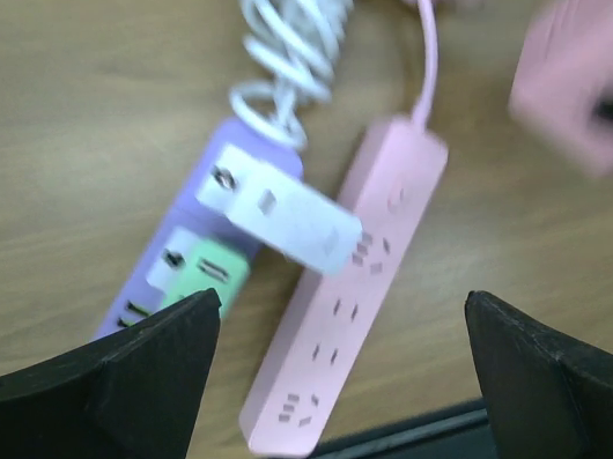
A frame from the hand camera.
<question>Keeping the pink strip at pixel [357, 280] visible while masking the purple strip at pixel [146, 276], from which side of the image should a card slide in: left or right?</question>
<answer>Left</answer>
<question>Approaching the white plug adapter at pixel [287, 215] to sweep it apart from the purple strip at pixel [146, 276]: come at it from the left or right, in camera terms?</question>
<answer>Left</answer>
